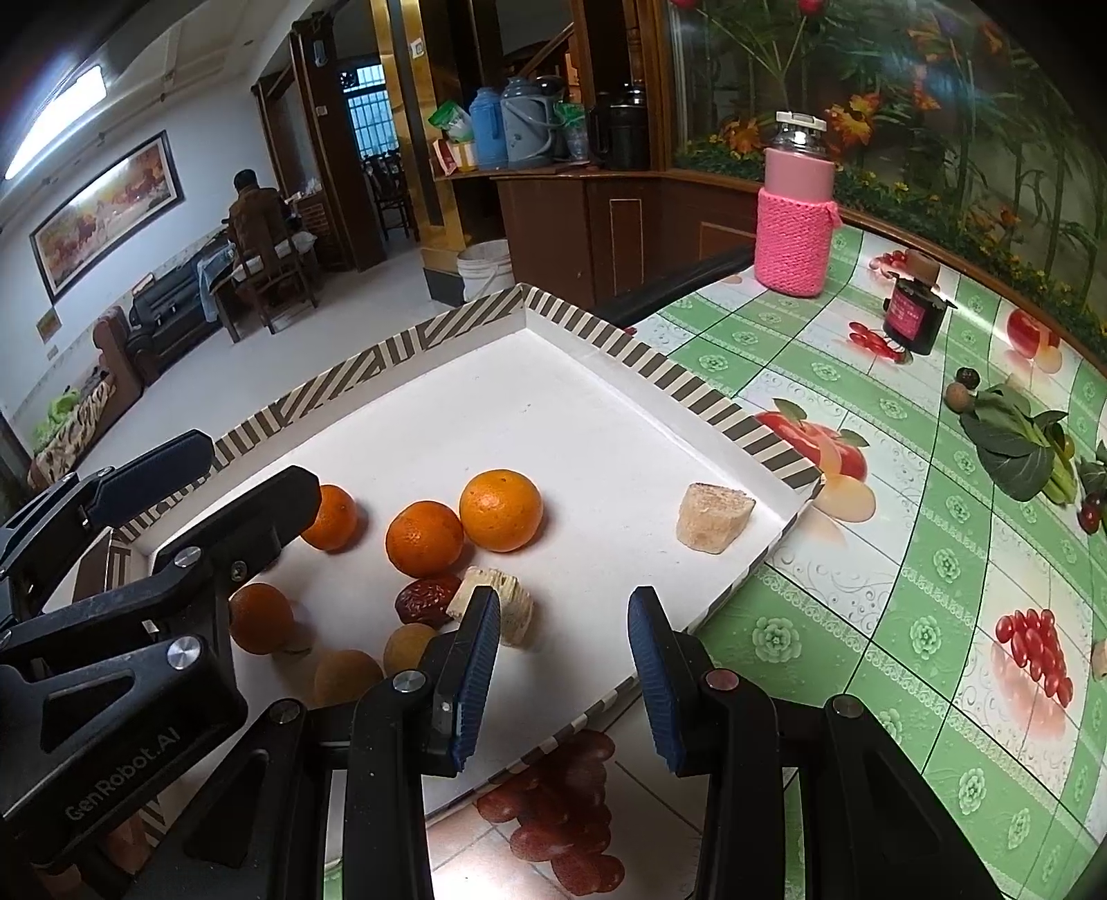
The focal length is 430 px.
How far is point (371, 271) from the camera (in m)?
2.844
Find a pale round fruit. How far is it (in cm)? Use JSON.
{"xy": [847, 498], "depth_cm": 18.9}
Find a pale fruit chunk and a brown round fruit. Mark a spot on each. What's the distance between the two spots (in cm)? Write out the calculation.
Pale fruit chunk: at (712, 517), depth ≈ 16.6 cm
Brown round fruit: at (263, 623), depth ≈ 13.7 cm
Gap in the image plane ≈ 18.7 cm
Depth gap = 16.6 − 13.7 = 2.9 cm
Straight-line distance = √(gap in the image plane² + depth gap²) = √(18.7² + 2.9²) = 18.9 cm
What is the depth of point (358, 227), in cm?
272.0
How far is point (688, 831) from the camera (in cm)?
10.6
